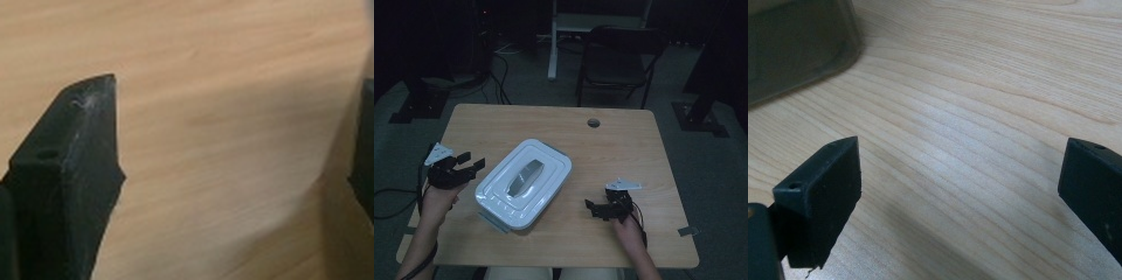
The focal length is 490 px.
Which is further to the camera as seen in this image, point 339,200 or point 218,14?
point 218,14

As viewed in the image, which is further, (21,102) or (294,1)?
(294,1)

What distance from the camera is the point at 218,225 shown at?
0.844 ft

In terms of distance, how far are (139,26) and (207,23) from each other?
54mm

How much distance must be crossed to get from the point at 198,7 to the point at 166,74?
0.294ft

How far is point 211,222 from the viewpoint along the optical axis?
0.258m

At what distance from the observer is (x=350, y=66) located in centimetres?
36.8

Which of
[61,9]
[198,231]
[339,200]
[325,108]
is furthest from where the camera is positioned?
[61,9]

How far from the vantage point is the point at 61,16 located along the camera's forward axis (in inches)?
13.85

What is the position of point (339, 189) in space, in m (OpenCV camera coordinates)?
(0.089, 0.028, 0.286)

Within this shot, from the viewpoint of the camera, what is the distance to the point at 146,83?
0.318 meters

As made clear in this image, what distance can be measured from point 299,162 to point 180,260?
9.9cm

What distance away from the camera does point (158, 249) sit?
9.55 inches

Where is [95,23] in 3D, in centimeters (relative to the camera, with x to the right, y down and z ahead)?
(-6.7, -8.6, 35.3)

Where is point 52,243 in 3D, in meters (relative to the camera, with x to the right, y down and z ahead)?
(-0.021, 0.016, 0.078)

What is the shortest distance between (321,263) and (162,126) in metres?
0.118

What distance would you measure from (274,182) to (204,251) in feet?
0.206

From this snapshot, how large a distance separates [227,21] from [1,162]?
0.207 m

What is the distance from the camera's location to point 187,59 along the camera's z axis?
1.123ft

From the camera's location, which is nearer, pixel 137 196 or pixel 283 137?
pixel 137 196

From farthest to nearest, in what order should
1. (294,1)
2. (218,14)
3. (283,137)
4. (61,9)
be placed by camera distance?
1. (294,1)
2. (218,14)
3. (61,9)
4. (283,137)

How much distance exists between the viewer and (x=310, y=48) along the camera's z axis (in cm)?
37.4

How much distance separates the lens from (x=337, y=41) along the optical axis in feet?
1.266
